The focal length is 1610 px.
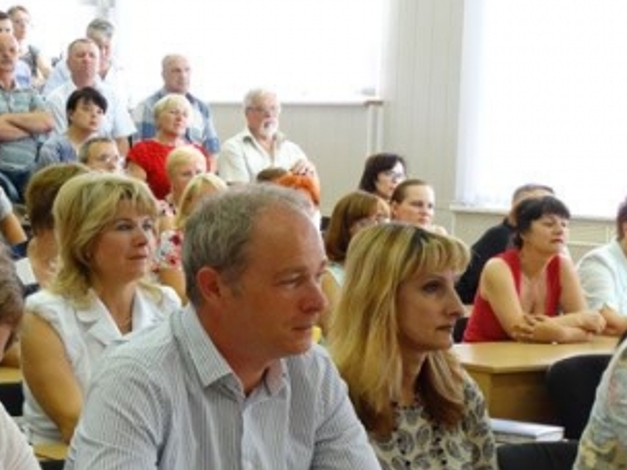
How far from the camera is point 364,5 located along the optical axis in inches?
463

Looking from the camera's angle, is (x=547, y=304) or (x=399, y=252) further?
(x=547, y=304)

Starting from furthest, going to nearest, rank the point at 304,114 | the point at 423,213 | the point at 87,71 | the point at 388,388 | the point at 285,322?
the point at 304,114 → the point at 87,71 → the point at 423,213 → the point at 388,388 → the point at 285,322

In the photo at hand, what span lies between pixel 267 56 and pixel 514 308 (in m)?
6.85

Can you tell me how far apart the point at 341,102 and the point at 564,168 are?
6.56 feet

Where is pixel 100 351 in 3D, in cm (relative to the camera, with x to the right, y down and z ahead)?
(-52, 28, 390)

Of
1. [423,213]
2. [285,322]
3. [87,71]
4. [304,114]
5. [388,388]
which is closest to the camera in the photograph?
[285,322]

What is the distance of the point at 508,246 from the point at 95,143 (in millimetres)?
2221

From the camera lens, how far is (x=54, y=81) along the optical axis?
10611 millimetres

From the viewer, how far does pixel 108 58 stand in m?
11.5

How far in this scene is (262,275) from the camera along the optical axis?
8.26 ft

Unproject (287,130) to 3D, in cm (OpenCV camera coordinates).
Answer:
(-20, -79, 1221)

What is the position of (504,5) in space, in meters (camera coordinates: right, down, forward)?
(1.27, -1.53, 10.86)

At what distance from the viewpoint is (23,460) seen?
225 centimetres

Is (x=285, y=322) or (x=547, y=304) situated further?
(x=547, y=304)

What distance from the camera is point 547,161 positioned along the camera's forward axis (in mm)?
10592

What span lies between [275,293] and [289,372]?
22 centimetres

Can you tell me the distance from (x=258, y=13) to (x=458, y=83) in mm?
2156

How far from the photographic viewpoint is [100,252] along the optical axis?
3.95m

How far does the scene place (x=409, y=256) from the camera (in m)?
3.15

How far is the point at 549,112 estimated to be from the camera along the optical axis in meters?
10.6

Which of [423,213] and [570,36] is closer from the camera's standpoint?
[423,213]

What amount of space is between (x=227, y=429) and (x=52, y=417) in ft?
4.23
